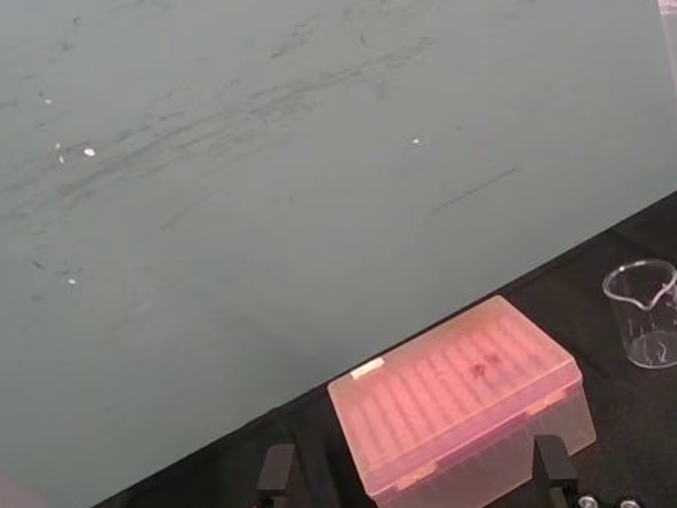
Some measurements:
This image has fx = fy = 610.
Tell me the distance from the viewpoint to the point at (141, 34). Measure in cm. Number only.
56.4
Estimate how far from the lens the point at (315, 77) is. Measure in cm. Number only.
60.7
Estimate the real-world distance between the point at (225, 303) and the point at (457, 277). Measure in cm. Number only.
26.8
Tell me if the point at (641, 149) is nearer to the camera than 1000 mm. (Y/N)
Y
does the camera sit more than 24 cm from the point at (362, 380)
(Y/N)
Y
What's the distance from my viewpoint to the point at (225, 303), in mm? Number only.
666
